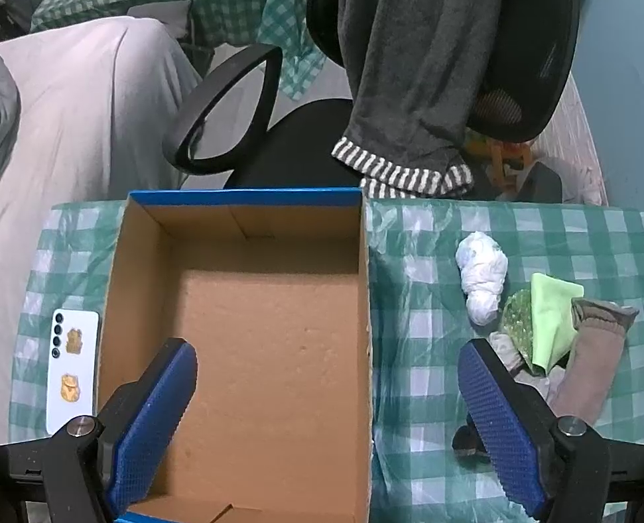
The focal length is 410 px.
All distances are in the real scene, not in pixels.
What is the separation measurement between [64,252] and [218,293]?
23.3 cm

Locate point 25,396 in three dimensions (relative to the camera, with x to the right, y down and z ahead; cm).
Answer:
(-37.5, 17.9, 39.6)

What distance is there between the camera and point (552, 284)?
368 millimetres

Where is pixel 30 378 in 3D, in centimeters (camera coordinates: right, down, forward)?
(-36.9, 15.5, 40.5)

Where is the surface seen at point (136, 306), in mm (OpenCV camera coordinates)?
(-185, 47, 375)

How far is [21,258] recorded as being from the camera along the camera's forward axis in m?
0.738

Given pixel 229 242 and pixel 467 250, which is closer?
pixel 467 250

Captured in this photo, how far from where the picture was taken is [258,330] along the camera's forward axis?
0.422m

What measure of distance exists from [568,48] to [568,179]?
43.0 cm

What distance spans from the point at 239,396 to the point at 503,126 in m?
0.577

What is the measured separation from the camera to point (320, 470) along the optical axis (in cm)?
37.3

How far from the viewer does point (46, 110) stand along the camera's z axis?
2.845 feet

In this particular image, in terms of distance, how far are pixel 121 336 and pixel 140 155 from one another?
821mm

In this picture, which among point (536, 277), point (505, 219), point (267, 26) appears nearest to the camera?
point (536, 277)

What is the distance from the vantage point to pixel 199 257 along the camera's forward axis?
44.9 cm

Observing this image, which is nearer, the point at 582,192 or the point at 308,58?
the point at 582,192

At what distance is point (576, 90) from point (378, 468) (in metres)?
1.020

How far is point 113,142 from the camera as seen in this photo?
0.896m

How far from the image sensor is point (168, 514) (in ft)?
0.996

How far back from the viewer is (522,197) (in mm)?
566

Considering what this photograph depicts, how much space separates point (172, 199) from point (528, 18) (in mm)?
535

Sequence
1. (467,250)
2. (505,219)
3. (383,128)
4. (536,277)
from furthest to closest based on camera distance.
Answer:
(383,128) → (505,219) → (467,250) → (536,277)

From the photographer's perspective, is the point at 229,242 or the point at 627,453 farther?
the point at 229,242
